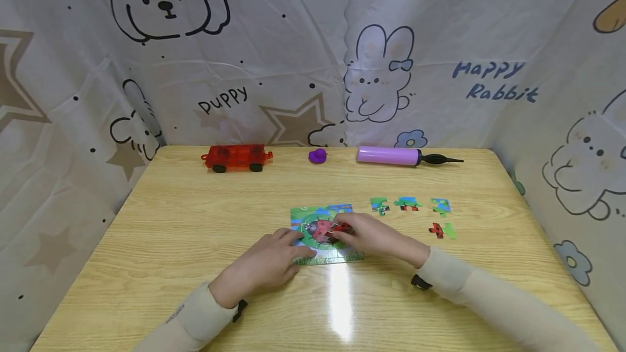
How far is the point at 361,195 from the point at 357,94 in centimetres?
27.7

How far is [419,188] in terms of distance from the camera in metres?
0.620

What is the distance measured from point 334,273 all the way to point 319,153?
345 mm

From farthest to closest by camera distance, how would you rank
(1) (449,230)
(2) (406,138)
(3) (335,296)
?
(2) (406,138) → (1) (449,230) → (3) (335,296)

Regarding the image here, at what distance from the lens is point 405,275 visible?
0.478 m

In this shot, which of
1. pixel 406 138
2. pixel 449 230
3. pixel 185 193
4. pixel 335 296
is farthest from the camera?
pixel 406 138

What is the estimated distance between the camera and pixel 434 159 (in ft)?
2.141

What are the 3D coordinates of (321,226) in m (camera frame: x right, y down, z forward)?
(0.019, 0.127, 0.552)

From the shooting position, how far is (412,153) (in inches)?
25.06

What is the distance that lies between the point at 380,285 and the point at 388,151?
0.364 metres

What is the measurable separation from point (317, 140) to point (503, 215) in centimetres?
50.6

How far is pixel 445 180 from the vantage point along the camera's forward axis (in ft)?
2.087

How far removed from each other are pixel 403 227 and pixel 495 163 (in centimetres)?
35.8

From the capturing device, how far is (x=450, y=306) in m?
0.449

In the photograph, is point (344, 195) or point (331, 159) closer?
point (344, 195)

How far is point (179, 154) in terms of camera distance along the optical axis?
0.711 m

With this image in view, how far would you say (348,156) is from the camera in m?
0.692

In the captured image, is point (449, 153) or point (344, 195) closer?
point (344, 195)

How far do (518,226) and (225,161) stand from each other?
737 millimetres

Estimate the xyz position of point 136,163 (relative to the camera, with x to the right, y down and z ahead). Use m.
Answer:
(-0.472, -0.038, 0.644)

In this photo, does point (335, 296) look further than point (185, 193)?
No

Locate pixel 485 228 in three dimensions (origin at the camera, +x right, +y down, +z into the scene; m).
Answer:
(0.387, 0.130, 0.543)

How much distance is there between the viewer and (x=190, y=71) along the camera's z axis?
556mm
